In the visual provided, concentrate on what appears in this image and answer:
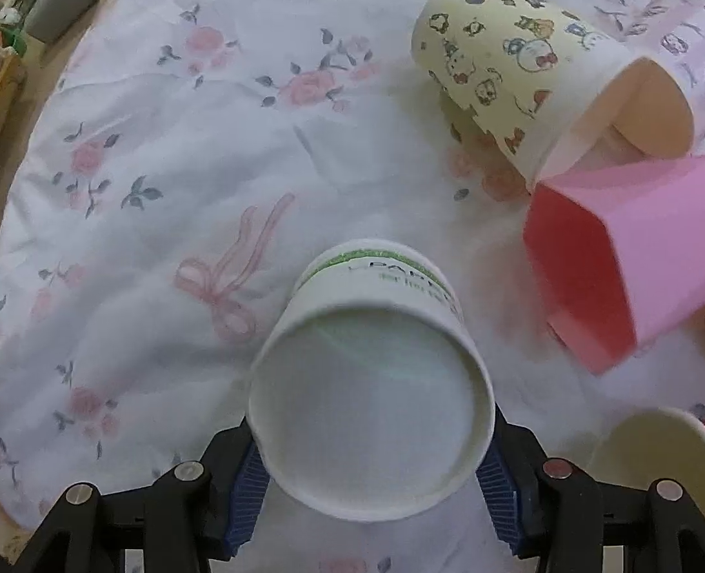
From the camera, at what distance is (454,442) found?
0.07 metres

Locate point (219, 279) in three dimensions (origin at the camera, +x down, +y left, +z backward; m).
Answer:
(-0.003, 0.057, -0.165)

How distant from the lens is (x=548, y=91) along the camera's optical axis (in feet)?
0.32

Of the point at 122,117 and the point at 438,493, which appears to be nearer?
the point at 438,493

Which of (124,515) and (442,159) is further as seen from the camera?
(442,159)

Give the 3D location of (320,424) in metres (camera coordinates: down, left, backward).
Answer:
(0.028, 0.007, -0.076)

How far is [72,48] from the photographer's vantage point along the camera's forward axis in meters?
0.20

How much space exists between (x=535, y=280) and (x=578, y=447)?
74 millimetres

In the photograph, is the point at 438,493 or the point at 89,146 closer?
the point at 438,493

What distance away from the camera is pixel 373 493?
0.08 metres

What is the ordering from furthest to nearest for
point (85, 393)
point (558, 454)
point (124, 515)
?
point (85, 393) > point (558, 454) > point (124, 515)

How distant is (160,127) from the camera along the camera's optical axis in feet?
0.58

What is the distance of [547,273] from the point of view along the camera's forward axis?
139mm

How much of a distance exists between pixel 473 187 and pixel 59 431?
24.2 centimetres

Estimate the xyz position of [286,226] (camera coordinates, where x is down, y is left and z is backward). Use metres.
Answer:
(-0.025, 0.028, -0.163)

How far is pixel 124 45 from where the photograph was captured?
17.4 cm

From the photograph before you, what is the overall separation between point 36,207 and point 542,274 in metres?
0.27

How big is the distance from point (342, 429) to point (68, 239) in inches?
7.49

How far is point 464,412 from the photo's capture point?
0.245ft

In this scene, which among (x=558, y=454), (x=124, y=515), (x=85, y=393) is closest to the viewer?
(x=124, y=515)

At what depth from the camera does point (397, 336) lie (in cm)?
7.4

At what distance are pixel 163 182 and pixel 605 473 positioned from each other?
0.24m

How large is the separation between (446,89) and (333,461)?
132 millimetres
